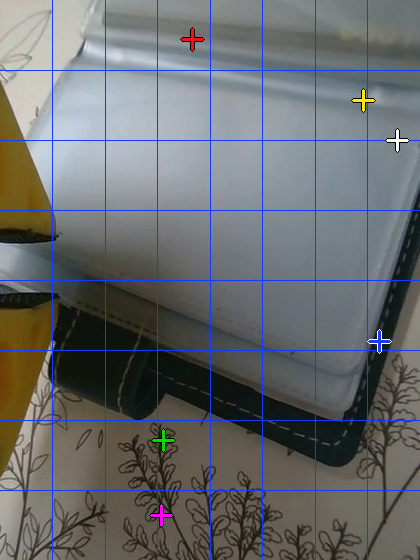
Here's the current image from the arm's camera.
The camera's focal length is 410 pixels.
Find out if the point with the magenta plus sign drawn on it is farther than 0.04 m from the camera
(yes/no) Yes.
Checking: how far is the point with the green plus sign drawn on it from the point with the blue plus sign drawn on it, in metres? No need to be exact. 0.05 m.
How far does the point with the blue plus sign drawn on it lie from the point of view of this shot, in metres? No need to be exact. 0.08 m.
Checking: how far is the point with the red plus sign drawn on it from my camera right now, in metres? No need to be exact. 0.10 m.
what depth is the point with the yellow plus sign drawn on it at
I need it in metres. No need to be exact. 0.09 m.
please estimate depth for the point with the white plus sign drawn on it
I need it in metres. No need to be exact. 0.09 m.
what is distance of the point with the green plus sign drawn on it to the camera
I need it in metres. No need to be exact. 0.09 m.
